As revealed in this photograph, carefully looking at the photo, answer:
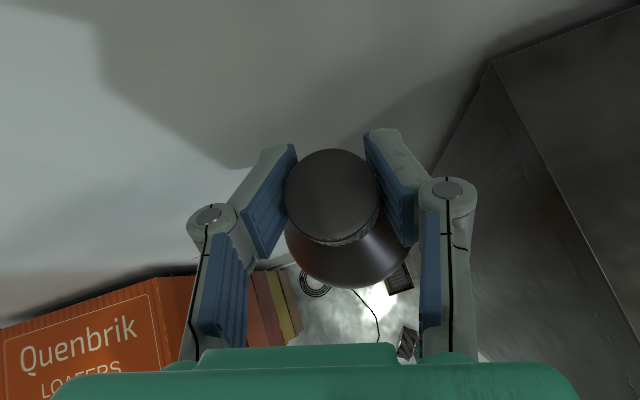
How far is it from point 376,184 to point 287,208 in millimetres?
32

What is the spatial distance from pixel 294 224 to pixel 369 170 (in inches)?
1.25

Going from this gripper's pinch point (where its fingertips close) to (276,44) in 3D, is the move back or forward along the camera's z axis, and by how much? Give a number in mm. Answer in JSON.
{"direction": "forward", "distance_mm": 51}

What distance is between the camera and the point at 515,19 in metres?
0.227

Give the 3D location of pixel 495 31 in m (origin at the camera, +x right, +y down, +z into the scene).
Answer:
(0.125, -0.120, 0.233)

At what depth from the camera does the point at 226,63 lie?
180 mm

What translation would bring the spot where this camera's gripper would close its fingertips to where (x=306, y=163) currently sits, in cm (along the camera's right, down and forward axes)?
(-0.9, -0.3, -0.9)

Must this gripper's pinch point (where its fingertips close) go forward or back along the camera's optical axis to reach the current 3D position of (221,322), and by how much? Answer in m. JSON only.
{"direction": "back", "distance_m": 0.053}

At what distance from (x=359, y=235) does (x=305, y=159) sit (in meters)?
0.034

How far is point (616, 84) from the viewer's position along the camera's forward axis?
0.212 meters

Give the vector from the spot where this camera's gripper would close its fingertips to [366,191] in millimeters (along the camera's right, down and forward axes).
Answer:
(11, 7, -15)

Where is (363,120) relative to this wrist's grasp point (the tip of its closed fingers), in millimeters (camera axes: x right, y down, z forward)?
(36, -64, 176)

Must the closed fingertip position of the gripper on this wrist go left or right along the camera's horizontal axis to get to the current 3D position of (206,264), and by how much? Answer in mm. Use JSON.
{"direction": "left", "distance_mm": 34}

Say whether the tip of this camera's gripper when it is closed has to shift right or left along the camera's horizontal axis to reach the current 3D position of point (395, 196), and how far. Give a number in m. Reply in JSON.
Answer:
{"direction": "right", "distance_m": 0.018}

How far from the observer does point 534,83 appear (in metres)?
0.222

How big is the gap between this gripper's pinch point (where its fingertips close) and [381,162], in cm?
2.5

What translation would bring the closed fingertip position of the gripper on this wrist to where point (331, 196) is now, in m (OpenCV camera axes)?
(-0.001, 0.008, -0.013)

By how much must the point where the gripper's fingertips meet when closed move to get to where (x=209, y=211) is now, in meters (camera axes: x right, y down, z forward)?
(-0.038, 0.013, -0.026)

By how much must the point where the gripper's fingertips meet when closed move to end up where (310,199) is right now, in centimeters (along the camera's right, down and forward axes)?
(-0.8, 0.9, -1.2)

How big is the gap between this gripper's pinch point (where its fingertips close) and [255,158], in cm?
19.3
